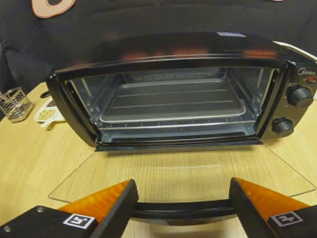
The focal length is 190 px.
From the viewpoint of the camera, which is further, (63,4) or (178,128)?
(63,4)

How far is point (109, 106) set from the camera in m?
0.33

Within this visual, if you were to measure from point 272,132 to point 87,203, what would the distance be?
0.903 feet

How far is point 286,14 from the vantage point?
19.29 inches

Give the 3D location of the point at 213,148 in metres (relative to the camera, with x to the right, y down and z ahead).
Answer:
(0.095, 0.059, 0.312)

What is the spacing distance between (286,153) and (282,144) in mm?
25

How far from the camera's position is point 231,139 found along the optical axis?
28.2cm

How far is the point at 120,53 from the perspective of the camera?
0.755 ft

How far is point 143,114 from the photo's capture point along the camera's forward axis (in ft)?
1.01

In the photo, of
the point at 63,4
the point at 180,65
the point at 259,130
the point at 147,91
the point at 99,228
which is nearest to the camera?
the point at 99,228

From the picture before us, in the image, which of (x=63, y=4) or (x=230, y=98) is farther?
(x=63, y=4)

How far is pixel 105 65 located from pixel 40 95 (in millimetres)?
550

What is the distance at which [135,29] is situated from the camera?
0.64 m

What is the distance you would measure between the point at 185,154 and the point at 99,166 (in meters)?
0.15

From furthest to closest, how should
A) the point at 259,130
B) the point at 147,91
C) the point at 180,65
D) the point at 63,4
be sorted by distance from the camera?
the point at 63,4, the point at 147,91, the point at 259,130, the point at 180,65

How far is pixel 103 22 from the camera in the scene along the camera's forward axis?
0.61 metres

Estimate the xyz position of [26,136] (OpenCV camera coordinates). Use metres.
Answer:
(-0.359, 0.053, 0.408)

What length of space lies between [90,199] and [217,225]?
0.582ft

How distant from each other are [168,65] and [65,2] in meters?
0.70

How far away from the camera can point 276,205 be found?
0.279 ft

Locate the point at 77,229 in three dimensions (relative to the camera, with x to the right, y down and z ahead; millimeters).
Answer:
(-43, 61, 70)

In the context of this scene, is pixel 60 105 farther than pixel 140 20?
No

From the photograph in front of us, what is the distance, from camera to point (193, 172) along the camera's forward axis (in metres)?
0.28
